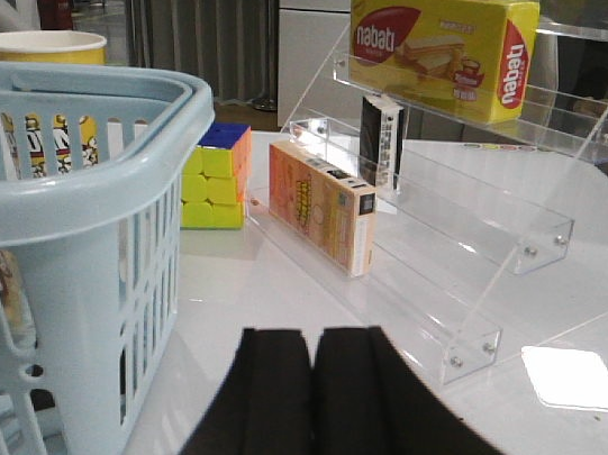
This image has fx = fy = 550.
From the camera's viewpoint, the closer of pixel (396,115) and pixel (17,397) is pixel (17,397).
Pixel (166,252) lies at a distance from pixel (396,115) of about twenty-three centimetres.
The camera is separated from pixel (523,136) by forty-three centimetres.
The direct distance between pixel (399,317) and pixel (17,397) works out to twenty-nine centimetres.
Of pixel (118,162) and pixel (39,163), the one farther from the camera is pixel (39,163).
